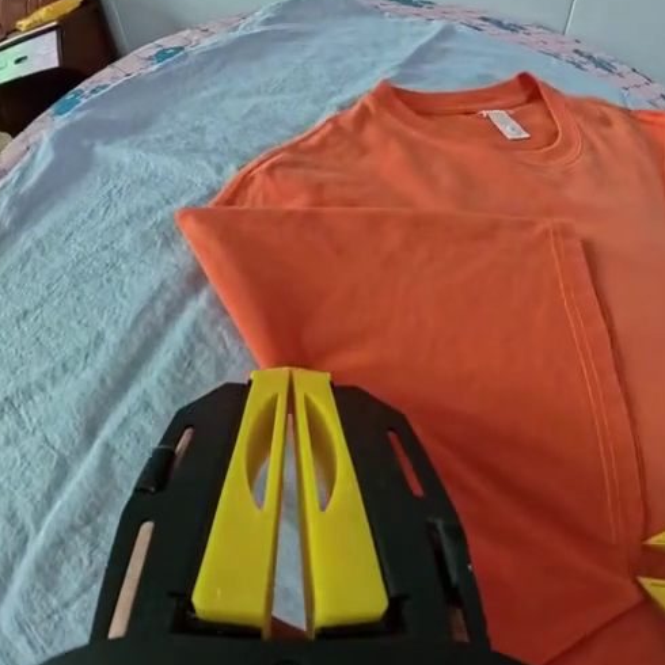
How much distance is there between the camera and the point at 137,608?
49mm

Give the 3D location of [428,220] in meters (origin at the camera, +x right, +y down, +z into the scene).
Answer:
(0.064, -0.074, 0.247)

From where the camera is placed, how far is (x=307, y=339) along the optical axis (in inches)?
7.93

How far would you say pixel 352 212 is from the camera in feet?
0.816

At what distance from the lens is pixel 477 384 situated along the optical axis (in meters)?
0.189

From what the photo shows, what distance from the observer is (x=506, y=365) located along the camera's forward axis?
195 mm

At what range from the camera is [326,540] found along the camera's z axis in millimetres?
68

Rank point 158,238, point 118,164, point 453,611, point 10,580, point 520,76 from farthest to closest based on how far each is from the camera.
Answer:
point 520,76
point 118,164
point 158,238
point 10,580
point 453,611

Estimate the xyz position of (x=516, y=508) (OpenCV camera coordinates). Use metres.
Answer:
(0.088, 0.078, 0.156)

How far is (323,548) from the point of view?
0.066m

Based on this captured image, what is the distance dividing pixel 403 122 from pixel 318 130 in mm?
75

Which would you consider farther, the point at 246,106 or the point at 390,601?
the point at 246,106

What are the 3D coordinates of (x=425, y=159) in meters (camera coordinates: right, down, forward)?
(0.075, -0.137, 0.287)

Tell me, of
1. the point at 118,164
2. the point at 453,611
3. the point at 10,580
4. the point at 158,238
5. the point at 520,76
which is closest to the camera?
the point at 453,611

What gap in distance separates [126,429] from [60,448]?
44 mm

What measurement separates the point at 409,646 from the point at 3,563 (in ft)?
0.741

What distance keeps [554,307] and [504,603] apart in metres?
0.167

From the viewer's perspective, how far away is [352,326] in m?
0.206

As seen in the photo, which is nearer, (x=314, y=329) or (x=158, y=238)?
(x=314, y=329)

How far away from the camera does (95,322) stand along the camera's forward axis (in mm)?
214

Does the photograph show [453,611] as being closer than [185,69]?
Yes

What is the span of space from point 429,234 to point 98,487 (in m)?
0.244

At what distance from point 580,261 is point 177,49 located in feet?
2.007
